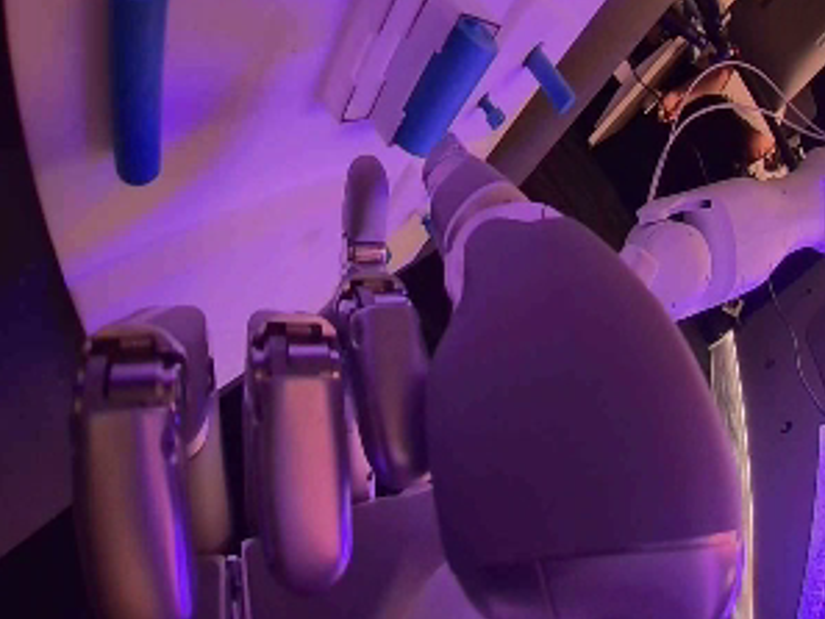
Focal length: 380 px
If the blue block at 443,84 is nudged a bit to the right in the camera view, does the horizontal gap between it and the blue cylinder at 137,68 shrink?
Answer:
no
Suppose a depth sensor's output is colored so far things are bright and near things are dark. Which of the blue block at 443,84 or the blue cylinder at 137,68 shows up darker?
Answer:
the blue cylinder
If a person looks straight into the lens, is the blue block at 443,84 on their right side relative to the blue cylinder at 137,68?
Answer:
no
